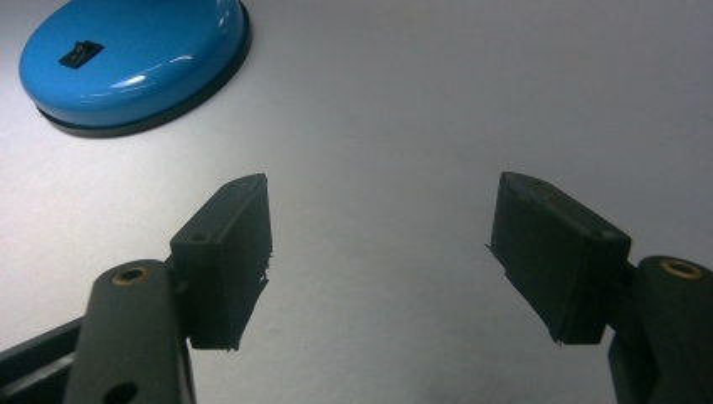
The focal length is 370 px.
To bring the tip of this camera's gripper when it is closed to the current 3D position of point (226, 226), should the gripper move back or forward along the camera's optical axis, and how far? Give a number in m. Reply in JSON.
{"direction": "back", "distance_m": 0.039}

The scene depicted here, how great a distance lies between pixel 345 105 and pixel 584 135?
11.8cm

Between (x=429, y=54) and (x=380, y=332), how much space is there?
0.516 ft

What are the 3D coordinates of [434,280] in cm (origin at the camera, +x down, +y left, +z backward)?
(3.1, -3.1, -14.3)

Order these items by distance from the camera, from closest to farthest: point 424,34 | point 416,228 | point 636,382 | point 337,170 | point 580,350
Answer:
point 636,382 < point 580,350 < point 416,228 < point 337,170 < point 424,34

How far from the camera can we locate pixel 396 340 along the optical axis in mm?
133

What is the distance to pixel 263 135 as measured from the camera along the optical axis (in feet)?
0.63

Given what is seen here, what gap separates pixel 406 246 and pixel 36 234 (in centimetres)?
17.9

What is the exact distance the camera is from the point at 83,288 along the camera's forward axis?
0.16 metres

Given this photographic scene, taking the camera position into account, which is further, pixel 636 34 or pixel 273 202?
pixel 636 34

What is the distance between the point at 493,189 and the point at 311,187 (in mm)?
82

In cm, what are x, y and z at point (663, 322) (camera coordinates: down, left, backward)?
(1.9, -4.7, -5.6)

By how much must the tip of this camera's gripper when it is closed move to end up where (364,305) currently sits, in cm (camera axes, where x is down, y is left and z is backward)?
(3.3, 0.6, -2.8)

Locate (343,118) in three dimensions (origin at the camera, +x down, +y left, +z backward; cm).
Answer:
(-4.4, 0.6, -19.2)

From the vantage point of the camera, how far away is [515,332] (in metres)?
0.13

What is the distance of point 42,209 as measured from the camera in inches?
7.29

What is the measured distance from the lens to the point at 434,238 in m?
0.15

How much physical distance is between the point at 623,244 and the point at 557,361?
7.4 cm

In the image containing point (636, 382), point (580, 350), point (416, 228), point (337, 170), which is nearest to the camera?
point (636, 382)

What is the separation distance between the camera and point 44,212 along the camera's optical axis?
18.4 centimetres

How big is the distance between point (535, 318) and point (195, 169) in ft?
0.55

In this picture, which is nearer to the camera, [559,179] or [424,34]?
[559,179]

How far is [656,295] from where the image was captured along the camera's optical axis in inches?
2.38

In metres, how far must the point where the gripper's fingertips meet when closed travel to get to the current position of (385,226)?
0.04

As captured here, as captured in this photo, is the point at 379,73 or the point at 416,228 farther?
the point at 379,73

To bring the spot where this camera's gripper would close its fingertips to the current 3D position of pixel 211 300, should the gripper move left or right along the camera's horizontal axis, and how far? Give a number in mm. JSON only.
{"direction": "left", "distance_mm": 37}

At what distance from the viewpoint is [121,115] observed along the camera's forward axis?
0.20 m
